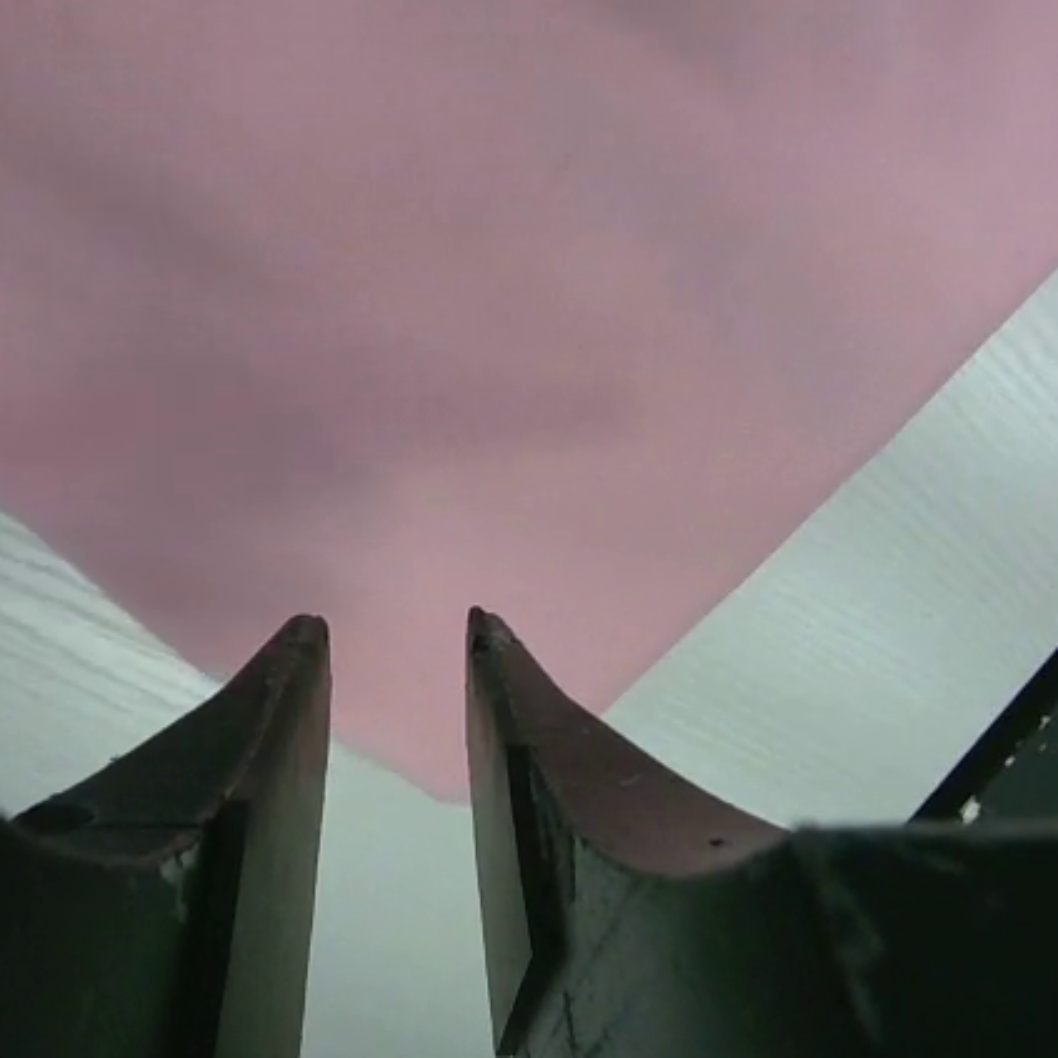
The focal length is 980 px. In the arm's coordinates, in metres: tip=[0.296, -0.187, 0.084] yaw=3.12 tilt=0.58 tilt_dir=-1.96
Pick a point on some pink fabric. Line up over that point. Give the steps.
Pink fabric: at (383, 273)
Spot straight below the gripper: (323, 499)
Error right in the picture ≈ 0.014 m
Error up in the picture ≈ 0.048 m
Picture right, in the arm's axes = (cos(yaw), sin(yaw)) = (cos(3.12), sin(3.12)) = (-1.000, 0.022)
Picture up, in the arm's axes = (-sin(yaw), cos(yaw)) = (-0.022, -1.000)
Move = error right × picture right + error up × picture up = 0.014 × (-1.000, 0.022) + 0.048 × (-0.022, -1.000) = (-0.015, -0.048) m
Target = tip + move = (0.296, -0.187) + (-0.015, -0.048) = (0.281, -0.235) m
Length of the move = √((-0.015)² + (-0.048)²) = 0.050 m
Lined up before moving (within 0.02 m)? 0.050 ≥ 0.02, so no
